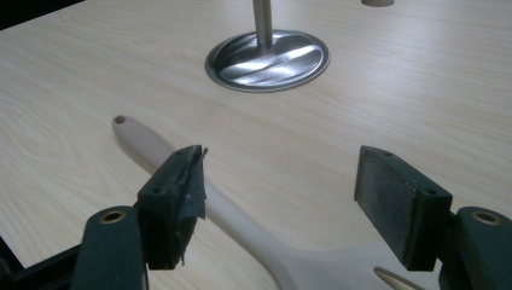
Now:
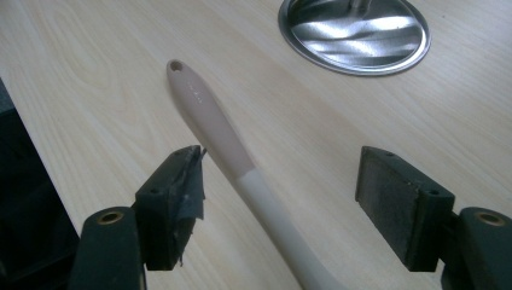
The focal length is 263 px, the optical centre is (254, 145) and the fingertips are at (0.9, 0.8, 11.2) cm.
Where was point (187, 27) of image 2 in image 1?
[128, 91]
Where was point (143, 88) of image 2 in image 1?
[93, 146]
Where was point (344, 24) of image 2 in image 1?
[262, 60]
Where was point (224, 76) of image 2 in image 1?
[164, 119]
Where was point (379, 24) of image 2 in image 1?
[290, 53]
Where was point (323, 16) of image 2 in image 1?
[243, 59]
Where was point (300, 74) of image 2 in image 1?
[230, 101]
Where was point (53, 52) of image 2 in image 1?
[6, 139]
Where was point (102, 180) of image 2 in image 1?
[60, 230]
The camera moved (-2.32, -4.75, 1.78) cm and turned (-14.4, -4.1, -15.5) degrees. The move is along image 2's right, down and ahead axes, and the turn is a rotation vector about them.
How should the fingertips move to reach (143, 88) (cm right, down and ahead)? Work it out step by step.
In image 1: (93, 146)
Lens distortion: small
With the camera's turn undone = (93, 146) rotated by (14.4, 4.1, 15.5) degrees = (125, 39)
Parallax in y = 39 - 88 = -49 px
Pixels from centre = 39 - 145 = -106 px
Depth = (focal length * move down - pixels from centre * move ahead) / parallax = (263 * (-4.75) - (-106) * 1.78) / (-49) = (-1249.25 - (-188.68)) / (-49) = -1060.57 / (-49) = 21.6 cm
Right of the camera = (x - centre x) * depth / focal length = (143 - 254) * 21.6 / 263 = -9.1 cm
Down from the camera = (y - centre y) * depth / focal length = (88 - 145) * 21.6 / 263 = -4.7 cm
Offset = (right, down, depth) - fingertips = (-9.1, -4.7, 21.6) - (0.9, 0.8, 11.2) = (-10.0, -5.5, 10.4) cm
If I closed now, would that point be between the fingertips? no
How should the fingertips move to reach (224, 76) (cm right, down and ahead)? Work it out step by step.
In image 1: (164, 119)
Lens distortion: small
With the camera's turn undone = (164, 119) rotated by (14.4, 4.1, 15.5) degrees = (199, 29)
Parallax in y = 29 - 76 = -47 px
Pixels from centre = 29 - 145 = -116 px
Depth = (focal length * move down - pixels from centre * move ahead) / parallax = (263 * (-4.75) - (-116) * 1.78) / (-47) = (-1249.25 - (-206.48)) / (-47) = -1042.77 / (-47) = 22.2 cm
Right of the camera = (x - centre x) * depth / focal length = (224 - 254) * 22.2 / 263 = -2.5 cm
Down from the camera = (y - centre y) * depth / focal length = (76 - 145) * 22.2 / 263 = -5.8 cm
Offset = (right, down, depth) - fingertips = (-2.5, -5.8, 22.2) - (0.9, 0.8, 11.2) = (-3.4, -6.6, 11.0) cm
If I closed now, would that point be between the fingertips? no
